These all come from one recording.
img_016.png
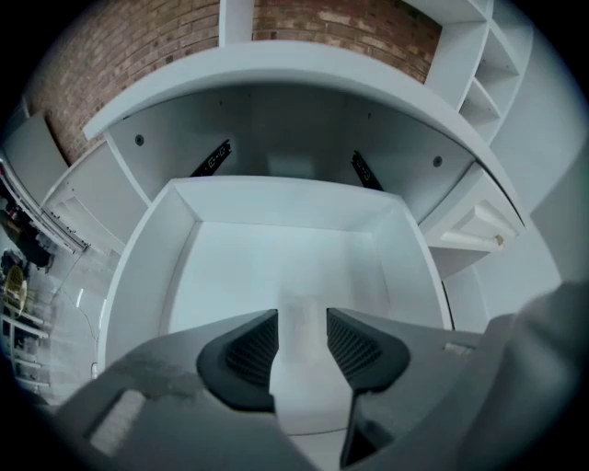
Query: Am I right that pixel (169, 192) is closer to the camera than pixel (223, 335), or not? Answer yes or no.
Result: no
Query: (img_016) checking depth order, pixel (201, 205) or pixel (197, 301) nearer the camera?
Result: pixel (197, 301)
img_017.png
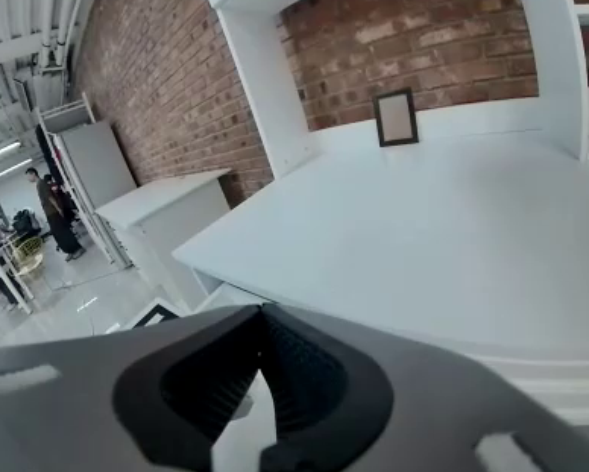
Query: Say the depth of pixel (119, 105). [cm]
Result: roughly 140.0 cm
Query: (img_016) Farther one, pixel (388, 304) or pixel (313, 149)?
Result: pixel (313, 149)
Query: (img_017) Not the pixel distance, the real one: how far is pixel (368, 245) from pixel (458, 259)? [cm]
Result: roughly 10.5 cm
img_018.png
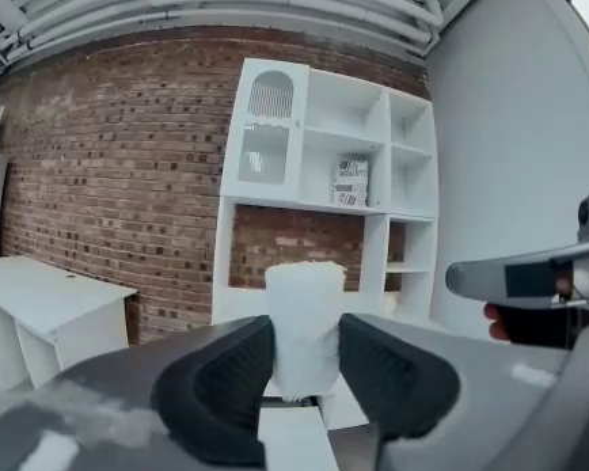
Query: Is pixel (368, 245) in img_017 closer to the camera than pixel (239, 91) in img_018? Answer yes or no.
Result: yes
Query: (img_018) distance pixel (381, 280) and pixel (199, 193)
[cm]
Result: roughly 97.5 cm
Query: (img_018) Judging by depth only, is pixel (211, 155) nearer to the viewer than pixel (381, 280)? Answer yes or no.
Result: no
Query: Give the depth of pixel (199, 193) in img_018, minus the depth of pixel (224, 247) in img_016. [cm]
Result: 81.4 cm
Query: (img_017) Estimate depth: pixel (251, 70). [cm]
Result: roughly 48.7 cm
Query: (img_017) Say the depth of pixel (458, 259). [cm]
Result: roughly 22.2 cm
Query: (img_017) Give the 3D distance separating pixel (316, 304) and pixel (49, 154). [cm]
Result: roughly 361.5 cm
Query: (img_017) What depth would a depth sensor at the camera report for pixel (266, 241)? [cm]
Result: roughly 36.4 cm
